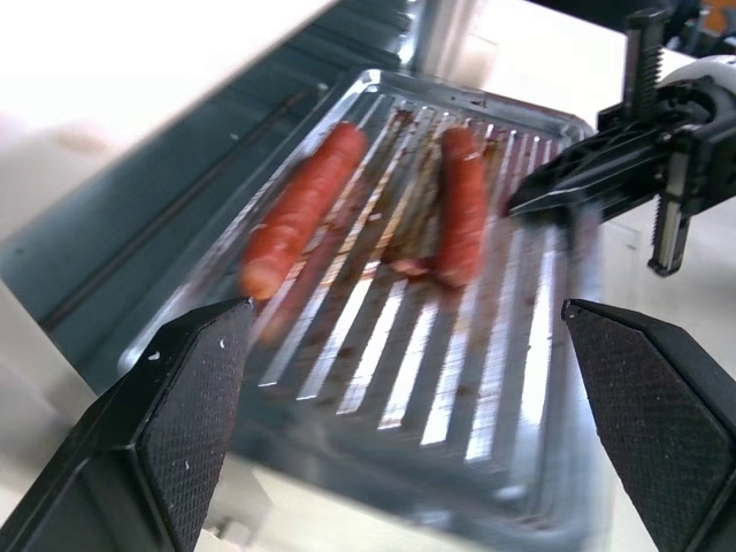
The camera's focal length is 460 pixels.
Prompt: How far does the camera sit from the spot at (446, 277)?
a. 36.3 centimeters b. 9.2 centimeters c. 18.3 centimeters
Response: c. 18.3 centimeters

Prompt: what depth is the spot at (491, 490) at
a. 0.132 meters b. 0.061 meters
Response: a. 0.132 meters

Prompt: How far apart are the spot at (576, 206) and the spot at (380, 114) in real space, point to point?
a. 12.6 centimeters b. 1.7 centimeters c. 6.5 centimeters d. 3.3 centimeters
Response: a. 12.6 centimeters

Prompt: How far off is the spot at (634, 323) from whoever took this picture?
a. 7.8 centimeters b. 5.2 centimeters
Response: a. 7.8 centimeters

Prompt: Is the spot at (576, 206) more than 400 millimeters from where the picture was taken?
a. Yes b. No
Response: b. No

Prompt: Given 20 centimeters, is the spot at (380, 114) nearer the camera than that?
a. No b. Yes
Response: a. No

